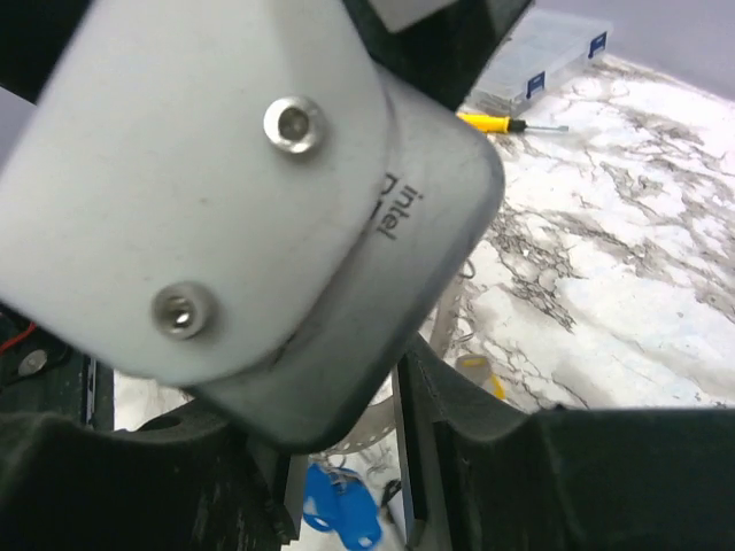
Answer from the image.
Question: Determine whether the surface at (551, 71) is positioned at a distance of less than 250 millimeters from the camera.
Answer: nope

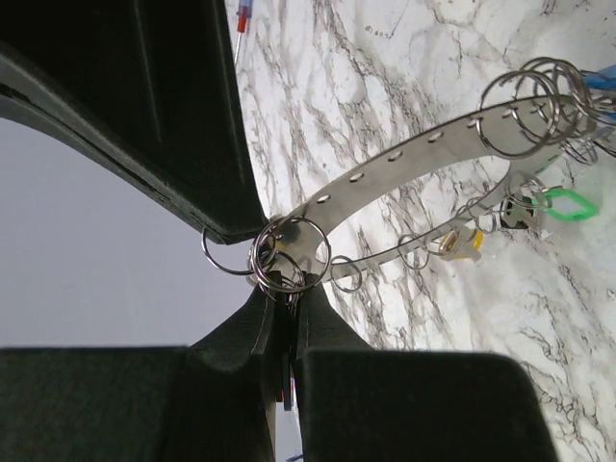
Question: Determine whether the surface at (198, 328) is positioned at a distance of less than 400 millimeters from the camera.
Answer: nope

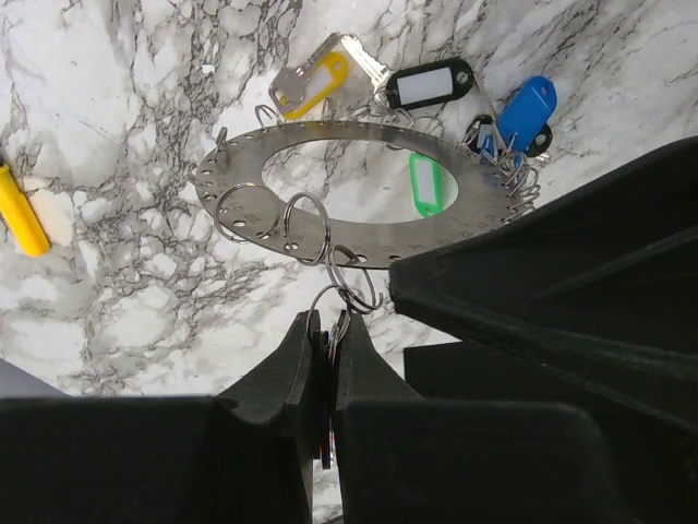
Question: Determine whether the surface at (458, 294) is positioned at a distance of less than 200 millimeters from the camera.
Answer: yep

